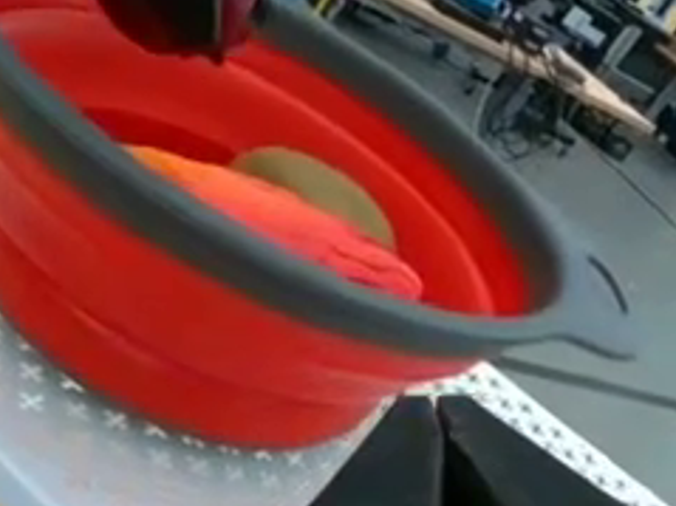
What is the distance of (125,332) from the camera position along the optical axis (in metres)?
0.22

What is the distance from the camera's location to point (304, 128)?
1.153ft

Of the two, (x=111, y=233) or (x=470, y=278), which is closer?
(x=111, y=233)

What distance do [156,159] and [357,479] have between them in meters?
0.18

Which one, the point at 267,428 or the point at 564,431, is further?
the point at 564,431

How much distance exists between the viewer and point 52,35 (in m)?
0.29

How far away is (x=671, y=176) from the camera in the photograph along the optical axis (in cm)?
594.2

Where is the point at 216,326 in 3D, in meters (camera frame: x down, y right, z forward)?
(0.016, -0.027, 0.201)

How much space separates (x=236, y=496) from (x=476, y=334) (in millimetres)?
83

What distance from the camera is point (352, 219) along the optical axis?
30.2 cm

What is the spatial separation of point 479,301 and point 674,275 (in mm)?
4823

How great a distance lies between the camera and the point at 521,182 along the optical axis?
1.051 feet

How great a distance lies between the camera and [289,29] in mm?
348

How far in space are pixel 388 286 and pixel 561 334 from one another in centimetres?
5.0

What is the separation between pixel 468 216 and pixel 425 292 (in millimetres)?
36

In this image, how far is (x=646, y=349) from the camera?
365.9cm

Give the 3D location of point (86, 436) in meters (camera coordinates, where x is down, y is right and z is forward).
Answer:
(0.046, -0.063, 0.228)

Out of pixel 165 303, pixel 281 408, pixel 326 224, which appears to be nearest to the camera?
pixel 165 303

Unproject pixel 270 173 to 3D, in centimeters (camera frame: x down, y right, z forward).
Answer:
(-2.6, -2.3, 30.9)

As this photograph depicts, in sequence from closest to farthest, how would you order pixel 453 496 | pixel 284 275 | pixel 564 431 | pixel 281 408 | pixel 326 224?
pixel 453 496 → pixel 284 275 → pixel 281 408 → pixel 326 224 → pixel 564 431

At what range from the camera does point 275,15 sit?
13.61 inches

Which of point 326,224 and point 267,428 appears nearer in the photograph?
point 267,428

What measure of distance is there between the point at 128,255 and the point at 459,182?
16.8 cm
